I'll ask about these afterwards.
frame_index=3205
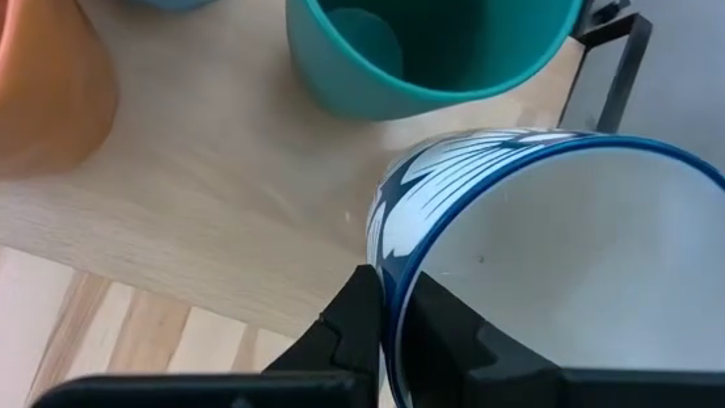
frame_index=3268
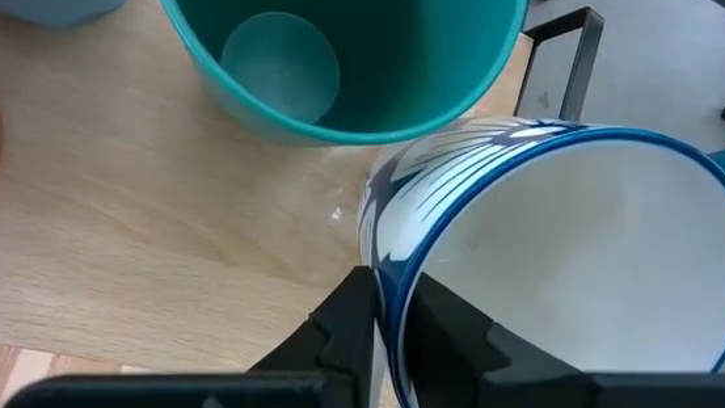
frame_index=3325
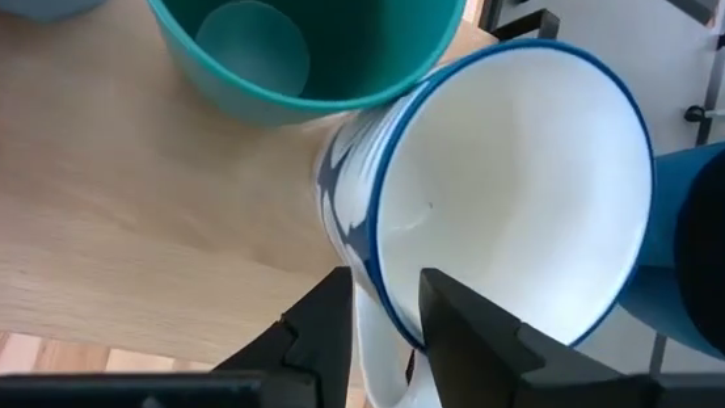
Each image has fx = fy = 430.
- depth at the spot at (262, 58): 215 millimetres.
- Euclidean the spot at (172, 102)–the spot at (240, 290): 101 millimetres.
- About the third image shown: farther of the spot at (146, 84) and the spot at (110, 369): The spot at (110, 369).
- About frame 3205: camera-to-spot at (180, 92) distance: 215 millimetres.
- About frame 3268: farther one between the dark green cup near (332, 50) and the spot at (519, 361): The dark green cup near (332, 50).
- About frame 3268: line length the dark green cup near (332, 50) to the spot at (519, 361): 187 millimetres.
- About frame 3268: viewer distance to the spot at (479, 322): 75 millimetres.
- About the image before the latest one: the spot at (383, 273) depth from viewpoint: 95 millimetres.
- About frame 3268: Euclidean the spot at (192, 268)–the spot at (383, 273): 137 millimetres.
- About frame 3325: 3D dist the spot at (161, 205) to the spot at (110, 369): 182 millimetres.
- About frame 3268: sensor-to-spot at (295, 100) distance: 210 millimetres.
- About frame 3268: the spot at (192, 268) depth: 201 millimetres.
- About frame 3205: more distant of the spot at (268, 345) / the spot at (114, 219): The spot at (268, 345).
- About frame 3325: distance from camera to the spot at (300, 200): 234 millimetres.
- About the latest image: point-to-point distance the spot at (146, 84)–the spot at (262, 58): 58 millimetres.
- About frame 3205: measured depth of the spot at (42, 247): 193 millimetres.
